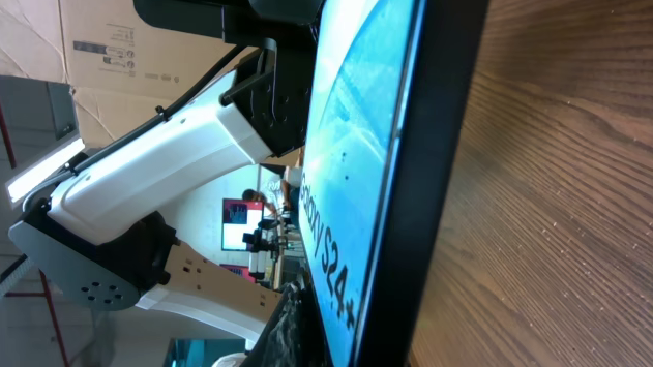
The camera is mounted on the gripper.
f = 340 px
> Which is the closer of the two, point (504, 18) or point (258, 215)? Tell me briefly.
Point (504, 18), I think.
> Tell me how far it is between point (640, 307) and point (258, 215). Tell me briefly.
approx 129.6 in
> Depth reading at point (254, 249)? Tell me briefly.
The camera is 122.7 in from point (254, 249).
> Check which of point (31, 288) and point (215, 319) is farther from the camera. Tell me briefly.
Point (31, 288) is farther.
> From the camera, how far is point (328, 344)? Tell me briefly.
I'd estimate 2.4 in.
> I need to know: is point (640, 307) over 3.6 in from the camera? Yes or no?
yes
